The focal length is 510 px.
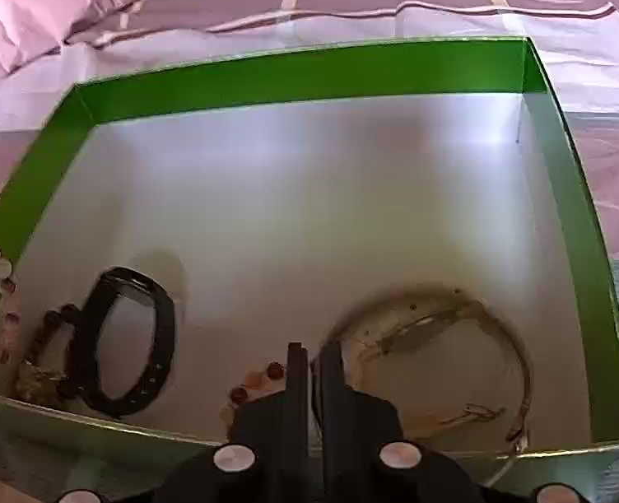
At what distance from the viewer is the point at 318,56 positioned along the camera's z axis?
255mm

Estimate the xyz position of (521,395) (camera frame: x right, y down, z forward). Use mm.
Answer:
(85, 58, 185)

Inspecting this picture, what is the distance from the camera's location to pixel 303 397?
0.334 feet

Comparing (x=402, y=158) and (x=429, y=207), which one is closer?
(x=429, y=207)

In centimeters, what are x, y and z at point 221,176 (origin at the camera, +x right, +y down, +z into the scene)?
(-5.5, -4.7, 31.1)

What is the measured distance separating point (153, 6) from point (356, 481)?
60.5 centimetres

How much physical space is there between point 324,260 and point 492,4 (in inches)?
12.44

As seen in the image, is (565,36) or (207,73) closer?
(207,73)

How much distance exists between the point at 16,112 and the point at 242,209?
33.1 cm

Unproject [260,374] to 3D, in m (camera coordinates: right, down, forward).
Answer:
(-0.022, 0.055, 0.224)

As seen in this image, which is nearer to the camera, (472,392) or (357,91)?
(472,392)

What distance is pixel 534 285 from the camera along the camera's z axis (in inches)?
8.79

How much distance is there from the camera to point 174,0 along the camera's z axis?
53.8cm

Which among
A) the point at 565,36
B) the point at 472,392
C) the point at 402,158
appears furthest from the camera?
the point at 565,36

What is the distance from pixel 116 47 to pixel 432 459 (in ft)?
1.704

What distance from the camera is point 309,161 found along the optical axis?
0.996 ft

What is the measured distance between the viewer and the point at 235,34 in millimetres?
442

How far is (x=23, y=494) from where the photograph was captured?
0.657 ft

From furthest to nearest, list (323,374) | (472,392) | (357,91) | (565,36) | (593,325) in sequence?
(565,36) → (357,91) → (472,392) → (593,325) → (323,374)

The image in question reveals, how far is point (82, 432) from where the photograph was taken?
0.514 ft

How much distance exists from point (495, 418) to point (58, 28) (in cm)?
59.9

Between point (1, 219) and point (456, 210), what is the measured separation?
0.243 meters

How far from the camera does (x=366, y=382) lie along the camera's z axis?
0.198m
